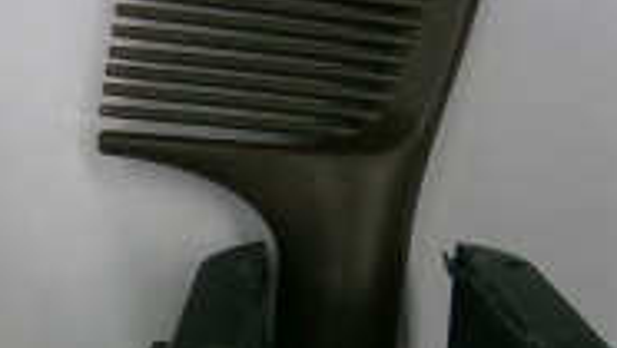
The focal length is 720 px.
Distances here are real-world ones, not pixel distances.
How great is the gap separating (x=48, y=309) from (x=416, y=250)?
57mm

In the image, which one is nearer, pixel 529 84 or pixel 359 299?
pixel 359 299

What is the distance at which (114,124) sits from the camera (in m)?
0.10

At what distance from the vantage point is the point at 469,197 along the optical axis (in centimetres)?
11.7

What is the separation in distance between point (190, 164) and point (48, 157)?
0.071 ft

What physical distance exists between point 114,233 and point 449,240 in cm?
5.3

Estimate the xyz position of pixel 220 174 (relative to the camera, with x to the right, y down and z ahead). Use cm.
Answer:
(-1.2, 0.0, 9.9)

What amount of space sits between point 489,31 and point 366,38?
25mm

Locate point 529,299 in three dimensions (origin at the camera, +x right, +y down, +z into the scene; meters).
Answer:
(0.025, 0.014, 0.080)

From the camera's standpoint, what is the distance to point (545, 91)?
4.67 inches

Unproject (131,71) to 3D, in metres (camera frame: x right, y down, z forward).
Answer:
(-0.024, -0.014, 0.099)

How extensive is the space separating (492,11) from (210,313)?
7.0 centimetres

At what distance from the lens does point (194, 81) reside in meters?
0.10

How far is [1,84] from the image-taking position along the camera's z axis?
0.10 meters

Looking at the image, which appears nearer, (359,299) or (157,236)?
(359,299)

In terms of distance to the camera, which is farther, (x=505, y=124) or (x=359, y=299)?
(x=505, y=124)

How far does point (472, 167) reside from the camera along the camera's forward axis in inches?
4.61

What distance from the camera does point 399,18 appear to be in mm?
102

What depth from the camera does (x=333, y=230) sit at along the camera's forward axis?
9.3 cm

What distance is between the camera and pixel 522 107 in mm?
118
